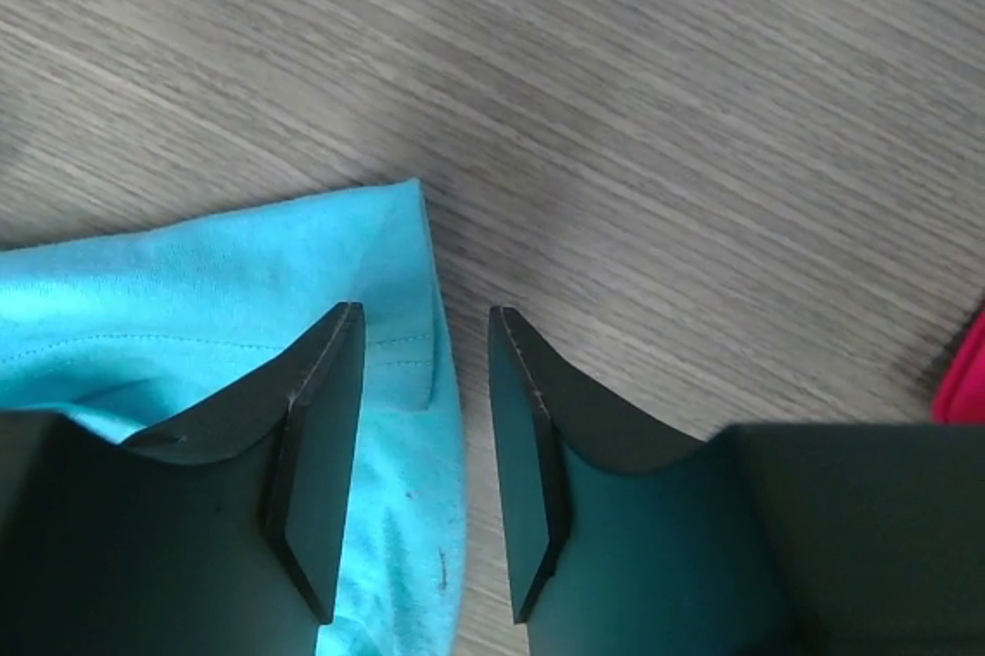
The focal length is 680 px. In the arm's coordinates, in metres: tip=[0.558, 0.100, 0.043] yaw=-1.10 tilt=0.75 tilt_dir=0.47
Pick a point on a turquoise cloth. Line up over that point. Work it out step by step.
Turquoise cloth: pixel (111, 332)
Spot straight below the gripper: (422, 311)
Gap right in the picture: about -0.071 m
Gap up in the picture: about -0.005 m
Picture right, in the arm's axes = (cos(yaw), sin(yaw)) = (cos(-1.10), sin(-1.10)) = (0.454, -0.891)
Picture up, in the arm's axes = (-sin(yaw), cos(yaw)) = (0.891, 0.454)
Move = gap right * picture right + gap up * picture up = -0.071 * (0.454, -0.891) + (-0.005) * (0.891, 0.454) = (-0.037, 0.061) m
New position = tip + move = (0.558, 0.100) + (-0.037, 0.061) = (0.521, 0.161) m
Distance to move = sqrt((-0.037)^2 + 0.061^2) = 0.071 m
Lined up before the move (within 0.02 m)? 0.071 >= 0.02, so no
